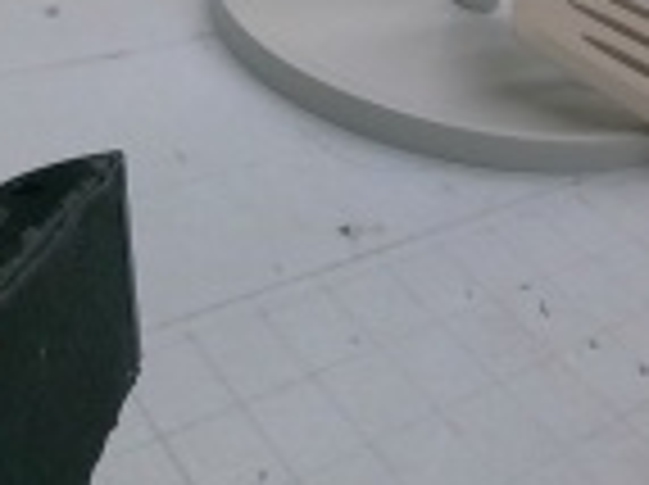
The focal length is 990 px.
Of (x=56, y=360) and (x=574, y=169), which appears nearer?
(x=56, y=360)

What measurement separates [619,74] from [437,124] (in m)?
0.064

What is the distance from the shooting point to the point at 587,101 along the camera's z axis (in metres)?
0.342

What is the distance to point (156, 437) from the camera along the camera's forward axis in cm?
21.9

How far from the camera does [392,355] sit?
24.7cm

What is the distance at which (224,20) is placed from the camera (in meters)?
0.360

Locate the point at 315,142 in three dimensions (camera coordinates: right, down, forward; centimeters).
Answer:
(-0.2, -3.3, 31.8)

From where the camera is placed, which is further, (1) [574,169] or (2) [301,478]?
(1) [574,169]

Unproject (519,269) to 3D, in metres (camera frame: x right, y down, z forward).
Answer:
(0.056, 0.008, 0.280)

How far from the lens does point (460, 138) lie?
0.316 m

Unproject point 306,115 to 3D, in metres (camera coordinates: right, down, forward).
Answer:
(-0.006, -0.043, 0.331)

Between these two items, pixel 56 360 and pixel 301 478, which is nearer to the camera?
pixel 56 360

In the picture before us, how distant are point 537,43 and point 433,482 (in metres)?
0.161

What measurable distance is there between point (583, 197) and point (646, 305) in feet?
0.169

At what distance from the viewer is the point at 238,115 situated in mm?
325

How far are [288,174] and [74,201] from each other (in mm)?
217

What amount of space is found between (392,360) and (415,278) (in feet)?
0.105

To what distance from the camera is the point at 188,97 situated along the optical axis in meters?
0.329

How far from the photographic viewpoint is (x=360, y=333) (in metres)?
0.253

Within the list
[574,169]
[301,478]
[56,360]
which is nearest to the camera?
[56,360]

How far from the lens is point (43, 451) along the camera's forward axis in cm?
8.0

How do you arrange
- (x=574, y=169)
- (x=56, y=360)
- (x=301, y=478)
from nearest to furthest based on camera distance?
(x=56, y=360), (x=301, y=478), (x=574, y=169)

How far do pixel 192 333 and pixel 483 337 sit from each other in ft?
0.242
